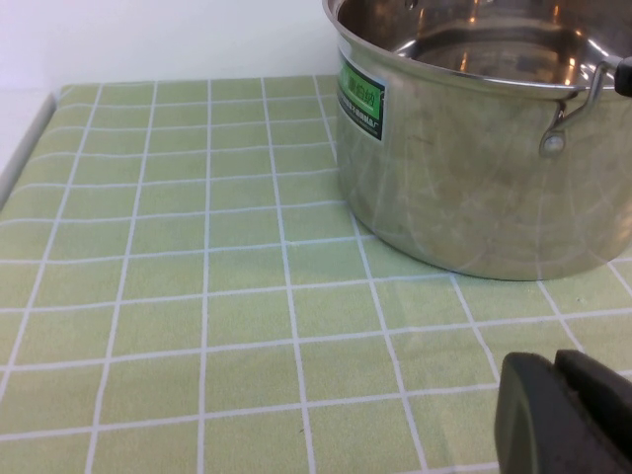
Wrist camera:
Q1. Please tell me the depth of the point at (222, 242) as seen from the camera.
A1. 40.2 centimetres, roughly.

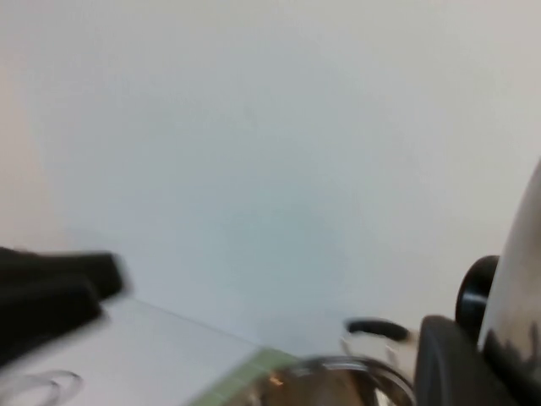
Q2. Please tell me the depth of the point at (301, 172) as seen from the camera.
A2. 67.7 centimetres, roughly.

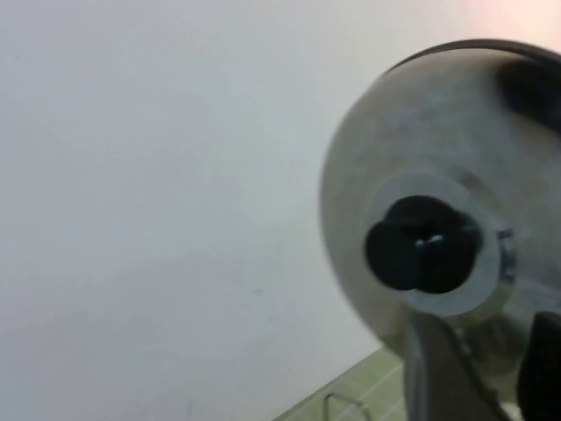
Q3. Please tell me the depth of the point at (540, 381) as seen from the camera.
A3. 10.9 centimetres, roughly.

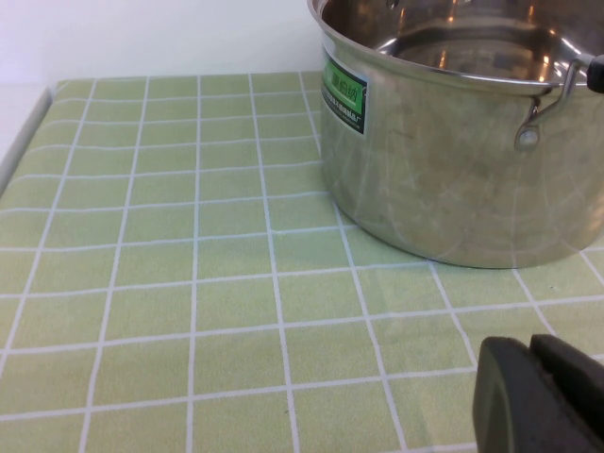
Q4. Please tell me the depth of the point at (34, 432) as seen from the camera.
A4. 28.2 centimetres, roughly.

